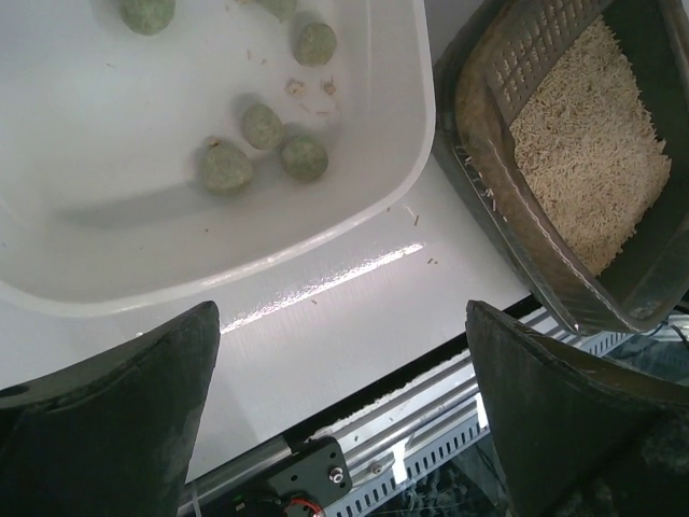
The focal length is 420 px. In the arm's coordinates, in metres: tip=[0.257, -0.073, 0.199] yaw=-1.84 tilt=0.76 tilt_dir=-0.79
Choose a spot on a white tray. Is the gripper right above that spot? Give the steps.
White tray: at (111, 112)
Where the gripper would land: (260, 249)
Offset right in the picture ≈ -0.074 m
Offset up in the picture ≈ 0.082 m
Picture right, in the arm's axes = (cos(yaw), sin(yaw)) = (cos(-1.84), sin(-1.84)) = (-0.266, -0.964)
Picture up, in the arm's axes = (-sin(yaw), cos(yaw)) = (0.964, -0.266)
Move = offset right · picture right + offset up · picture up = -0.074 · (-0.266, -0.964) + 0.082 · (0.964, -0.266) = (0.099, 0.050) m
Target = tip + move = (0.257, -0.073) + (0.099, 0.050) = (0.356, -0.023) m
Distance to move = √(0.099² + 0.050²) = 0.111 m
Lined up (within 0.02 m)? 0.111 ≥ 0.02, so no
